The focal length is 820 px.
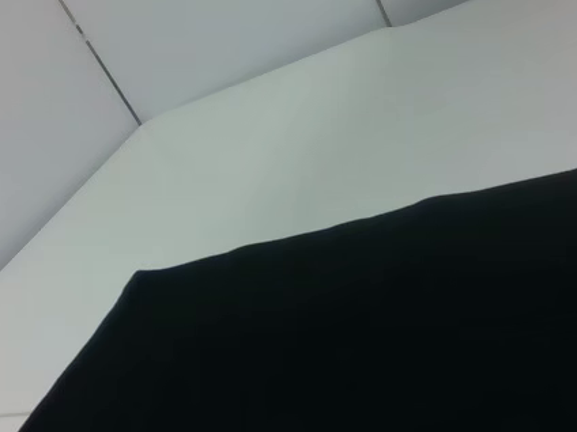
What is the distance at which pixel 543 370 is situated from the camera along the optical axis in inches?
15.28

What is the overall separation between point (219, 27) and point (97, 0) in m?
0.168

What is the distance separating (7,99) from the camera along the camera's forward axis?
0.991 meters

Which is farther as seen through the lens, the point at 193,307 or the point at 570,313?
the point at 193,307

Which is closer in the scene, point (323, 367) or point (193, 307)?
point (323, 367)

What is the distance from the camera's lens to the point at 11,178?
988 mm

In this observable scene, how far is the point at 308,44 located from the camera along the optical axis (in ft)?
3.282

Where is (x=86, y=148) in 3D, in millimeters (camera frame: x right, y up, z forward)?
(-267, 89, 1081)

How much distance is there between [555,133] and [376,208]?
0.432 ft

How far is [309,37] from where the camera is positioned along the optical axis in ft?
3.257

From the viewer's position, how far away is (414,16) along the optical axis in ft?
3.053

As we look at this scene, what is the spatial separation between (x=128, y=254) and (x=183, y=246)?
7.9cm

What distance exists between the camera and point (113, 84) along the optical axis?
1.124 meters

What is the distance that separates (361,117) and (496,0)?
0.203 meters

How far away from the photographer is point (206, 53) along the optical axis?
3.457 feet

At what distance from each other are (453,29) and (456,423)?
54.9cm

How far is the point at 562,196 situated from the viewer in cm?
49.9

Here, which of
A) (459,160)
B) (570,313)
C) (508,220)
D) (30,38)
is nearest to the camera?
(570,313)

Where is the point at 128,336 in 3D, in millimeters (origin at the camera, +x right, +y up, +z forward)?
(-123, -93, 626)

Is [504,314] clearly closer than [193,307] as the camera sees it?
Yes

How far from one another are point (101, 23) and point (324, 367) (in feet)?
2.423

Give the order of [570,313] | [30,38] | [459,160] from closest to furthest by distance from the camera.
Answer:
[570,313] < [459,160] < [30,38]

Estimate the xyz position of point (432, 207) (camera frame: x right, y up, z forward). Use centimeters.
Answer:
(9.7, 0.6, 56.4)
